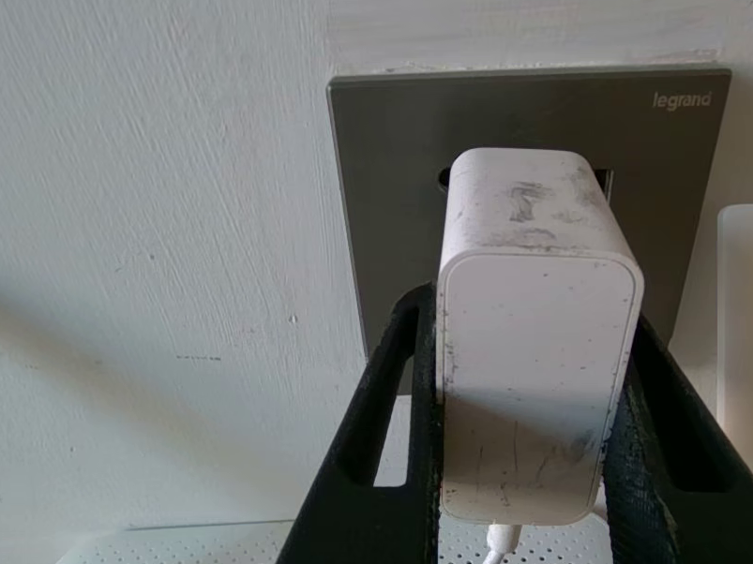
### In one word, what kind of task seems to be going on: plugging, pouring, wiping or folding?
Plugging

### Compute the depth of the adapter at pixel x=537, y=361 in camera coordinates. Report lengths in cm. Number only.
9.6

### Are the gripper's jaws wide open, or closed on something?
The jaws are closed on something between them.

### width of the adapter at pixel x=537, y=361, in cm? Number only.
3.0

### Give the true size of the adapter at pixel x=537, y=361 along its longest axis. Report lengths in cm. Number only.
7.2

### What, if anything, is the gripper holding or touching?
It is holding a scuffed white power adapter.

